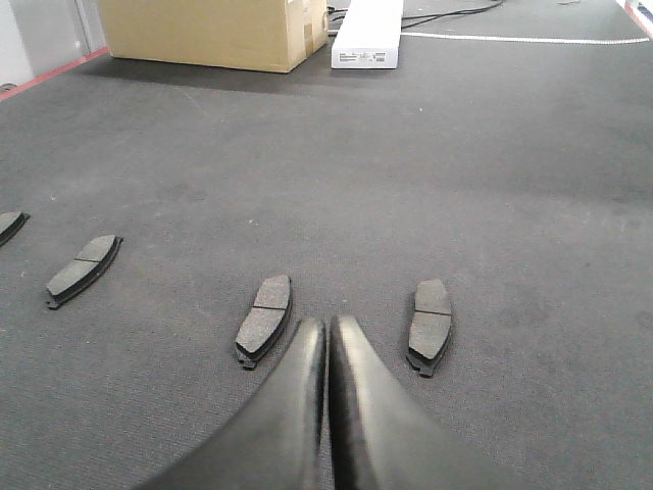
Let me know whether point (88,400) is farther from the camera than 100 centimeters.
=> Nope.
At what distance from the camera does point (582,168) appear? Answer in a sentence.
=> In this image, the depth of point (582,168) is roughly 68.8 centimeters.
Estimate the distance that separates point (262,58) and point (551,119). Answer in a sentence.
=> Measured in 3D, the distance from point (262,58) to point (551,119) is 57.9 centimeters.
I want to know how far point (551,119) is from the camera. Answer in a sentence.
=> The camera is separated from point (551,119) by 82.3 centimeters.
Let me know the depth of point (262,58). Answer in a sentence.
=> The distance between the lens and point (262,58) is 105.6 centimeters.
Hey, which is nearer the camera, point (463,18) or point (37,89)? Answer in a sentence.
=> For point (463,18) versus point (37,89), closer to the camera is point (37,89).
